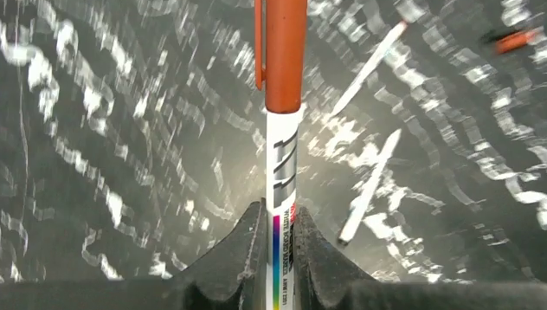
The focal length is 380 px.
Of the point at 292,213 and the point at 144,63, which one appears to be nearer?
the point at 292,213

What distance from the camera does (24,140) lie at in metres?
0.364

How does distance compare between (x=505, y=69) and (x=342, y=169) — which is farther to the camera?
(x=505, y=69)

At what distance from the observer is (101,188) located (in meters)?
0.358

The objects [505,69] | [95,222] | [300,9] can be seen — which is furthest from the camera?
[505,69]

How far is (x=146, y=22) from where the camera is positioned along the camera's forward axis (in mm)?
399

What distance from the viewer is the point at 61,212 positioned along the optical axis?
351mm

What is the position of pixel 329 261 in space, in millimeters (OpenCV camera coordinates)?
(13, 25, 86)

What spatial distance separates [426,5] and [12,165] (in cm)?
46.1

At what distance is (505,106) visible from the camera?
1.303 feet

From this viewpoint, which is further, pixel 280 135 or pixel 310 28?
pixel 310 28

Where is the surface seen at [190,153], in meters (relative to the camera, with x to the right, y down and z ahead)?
(-0.080, -0.001, 0.370)

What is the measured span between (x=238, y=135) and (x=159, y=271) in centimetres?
14.7

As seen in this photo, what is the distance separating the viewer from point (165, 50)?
1.289ft

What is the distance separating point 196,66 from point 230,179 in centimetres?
12.4

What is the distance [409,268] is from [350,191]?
0.092 meters

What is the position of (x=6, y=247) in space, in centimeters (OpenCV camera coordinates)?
(-24.2, 8.4, 34.2)

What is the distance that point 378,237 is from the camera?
0.359 m

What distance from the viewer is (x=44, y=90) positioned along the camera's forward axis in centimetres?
37.7

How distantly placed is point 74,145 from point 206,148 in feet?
0.416

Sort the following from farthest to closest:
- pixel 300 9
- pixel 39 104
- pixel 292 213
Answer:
1. pixel 39 104
2. pixel 292 213
3. pixel 300 9

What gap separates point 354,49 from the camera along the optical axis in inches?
15.88

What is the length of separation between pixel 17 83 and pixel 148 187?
169 millimetres
